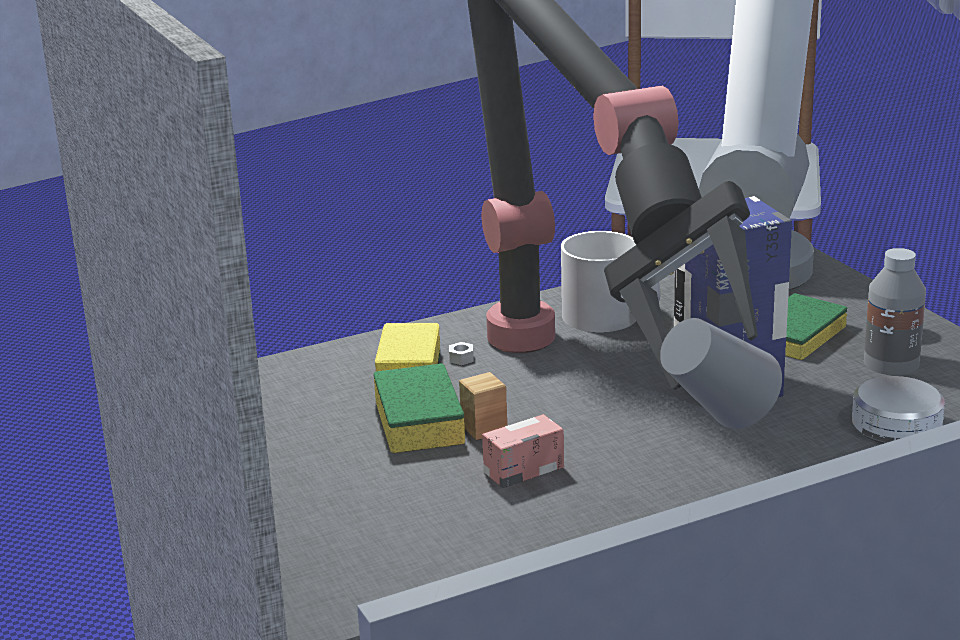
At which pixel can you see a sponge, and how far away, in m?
(419, 408), 1.547 m

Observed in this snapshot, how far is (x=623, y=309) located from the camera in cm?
176.0

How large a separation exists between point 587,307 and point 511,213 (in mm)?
157

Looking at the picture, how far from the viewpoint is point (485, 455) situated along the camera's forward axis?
148.7 centimetres

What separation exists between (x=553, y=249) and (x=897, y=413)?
2.769 metres

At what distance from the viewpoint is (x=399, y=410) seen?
1545 mm

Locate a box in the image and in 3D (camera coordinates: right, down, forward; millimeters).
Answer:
(523, 450), at (40, 120, 1469)

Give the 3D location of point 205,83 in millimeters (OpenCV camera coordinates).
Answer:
(-178, -153, 1037)

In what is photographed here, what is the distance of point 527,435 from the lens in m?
1.476

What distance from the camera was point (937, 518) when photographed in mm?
1146

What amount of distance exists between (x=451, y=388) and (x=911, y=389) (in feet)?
1.464

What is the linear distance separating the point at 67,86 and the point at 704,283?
0.629 meters

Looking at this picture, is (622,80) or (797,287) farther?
(797,287)

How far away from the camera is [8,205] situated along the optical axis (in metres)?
4.701

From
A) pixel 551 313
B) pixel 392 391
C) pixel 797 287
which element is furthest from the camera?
pixel 797 287

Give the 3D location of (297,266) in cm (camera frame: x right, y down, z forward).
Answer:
(-48.0, -14.1, 420.9)

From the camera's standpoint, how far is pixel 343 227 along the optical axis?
4448 millimetres

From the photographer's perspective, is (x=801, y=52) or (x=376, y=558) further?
(x=801, y=52)

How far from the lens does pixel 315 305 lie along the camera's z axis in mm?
3982
